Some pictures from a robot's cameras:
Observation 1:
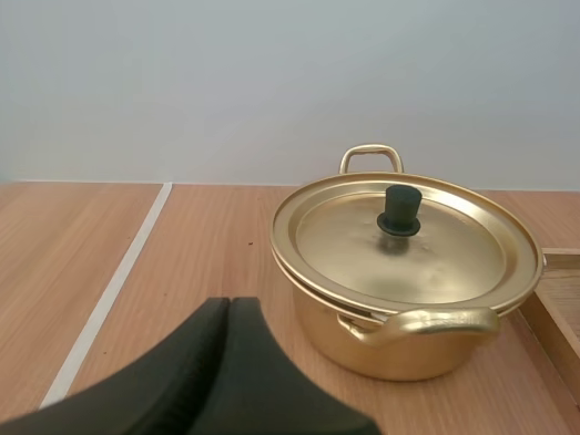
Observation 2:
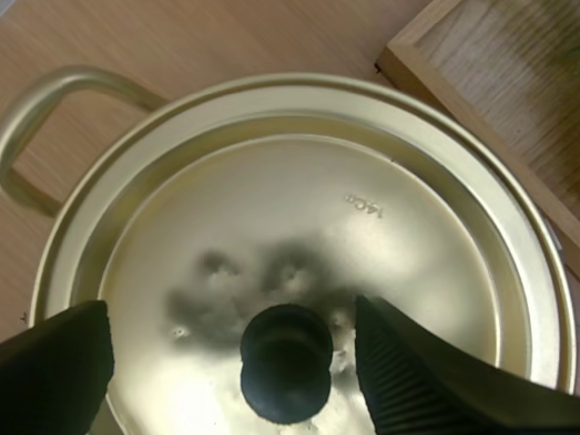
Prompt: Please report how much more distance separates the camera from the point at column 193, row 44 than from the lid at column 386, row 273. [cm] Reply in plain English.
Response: Something like 7cm.

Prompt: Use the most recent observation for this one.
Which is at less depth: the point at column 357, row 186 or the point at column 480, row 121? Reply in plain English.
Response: That would be the point at column 357, row 186.

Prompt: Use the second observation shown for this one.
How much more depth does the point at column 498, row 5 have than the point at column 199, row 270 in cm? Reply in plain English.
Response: Roughly 5cm farther from the camera.

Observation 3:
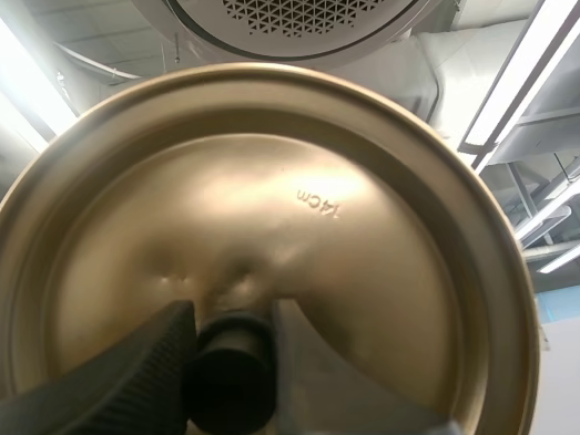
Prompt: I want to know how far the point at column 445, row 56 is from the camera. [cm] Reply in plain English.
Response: Roughly 201cm from the viewpoint.

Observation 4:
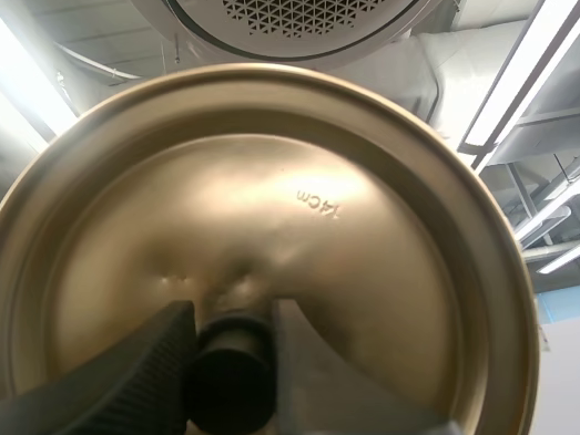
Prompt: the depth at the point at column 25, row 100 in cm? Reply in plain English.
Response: Estimated at 145cm.

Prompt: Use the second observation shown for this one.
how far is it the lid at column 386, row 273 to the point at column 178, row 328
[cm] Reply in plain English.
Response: Straight line: 7cm.

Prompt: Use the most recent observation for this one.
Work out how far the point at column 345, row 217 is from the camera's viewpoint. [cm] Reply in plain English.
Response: 15cm or so.

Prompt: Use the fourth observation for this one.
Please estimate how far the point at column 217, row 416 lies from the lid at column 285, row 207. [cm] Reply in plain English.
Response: ~7cm

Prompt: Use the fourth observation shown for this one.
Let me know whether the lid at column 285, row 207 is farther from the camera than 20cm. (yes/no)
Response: no

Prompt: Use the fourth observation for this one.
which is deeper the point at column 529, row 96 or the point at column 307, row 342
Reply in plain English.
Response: The point at column 529, row 96, it's more distant.

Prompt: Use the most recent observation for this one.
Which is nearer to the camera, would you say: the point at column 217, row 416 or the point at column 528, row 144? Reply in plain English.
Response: The point at column 217, row 416 sits closer.

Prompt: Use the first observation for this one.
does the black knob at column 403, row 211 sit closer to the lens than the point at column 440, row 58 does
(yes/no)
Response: yes

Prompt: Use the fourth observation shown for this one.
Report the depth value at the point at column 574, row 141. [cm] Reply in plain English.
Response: 258cm or so.

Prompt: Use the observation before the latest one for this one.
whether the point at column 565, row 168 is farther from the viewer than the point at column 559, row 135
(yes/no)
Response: yes

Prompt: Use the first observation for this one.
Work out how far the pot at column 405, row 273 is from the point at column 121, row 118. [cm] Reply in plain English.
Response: 36cm or so.

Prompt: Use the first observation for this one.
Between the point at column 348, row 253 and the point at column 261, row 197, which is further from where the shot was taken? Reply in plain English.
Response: The point at column 261, row 197 is the more distant one.

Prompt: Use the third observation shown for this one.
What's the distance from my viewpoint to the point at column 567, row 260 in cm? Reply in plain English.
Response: It's about 412cm away.

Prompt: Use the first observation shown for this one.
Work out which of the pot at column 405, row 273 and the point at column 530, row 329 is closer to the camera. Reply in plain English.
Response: The pot at column 405, row 273 is in front.

